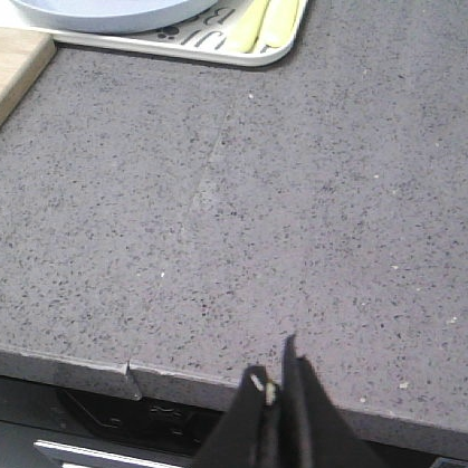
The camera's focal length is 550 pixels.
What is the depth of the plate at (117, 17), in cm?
44.0
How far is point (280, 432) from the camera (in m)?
0.10
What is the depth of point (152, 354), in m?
0.29
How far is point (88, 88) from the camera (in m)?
0.42
